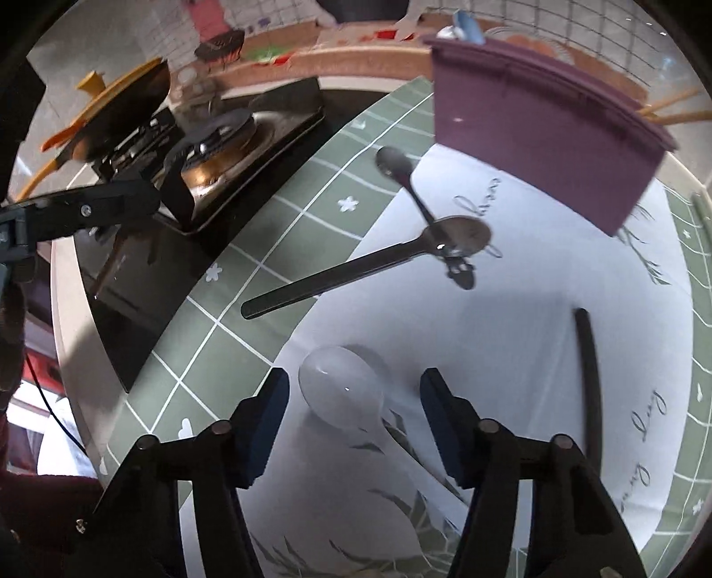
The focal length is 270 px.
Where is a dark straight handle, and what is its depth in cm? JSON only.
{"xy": [349, 271], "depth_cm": 16.3}
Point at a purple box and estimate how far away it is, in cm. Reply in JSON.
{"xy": [517, 109], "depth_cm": 13.0}
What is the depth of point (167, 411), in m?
0.136
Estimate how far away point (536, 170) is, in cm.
15.9
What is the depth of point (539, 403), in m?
0.111
